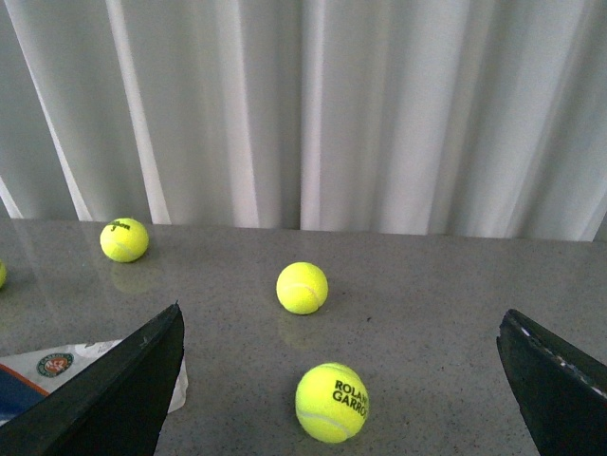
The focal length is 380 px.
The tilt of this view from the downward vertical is 61 degrees.
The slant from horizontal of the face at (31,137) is 84 degrees.
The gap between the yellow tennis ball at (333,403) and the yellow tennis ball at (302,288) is 0.125 meters.
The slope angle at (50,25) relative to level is 87 degrees.
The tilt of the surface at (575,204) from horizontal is 83 degrees.
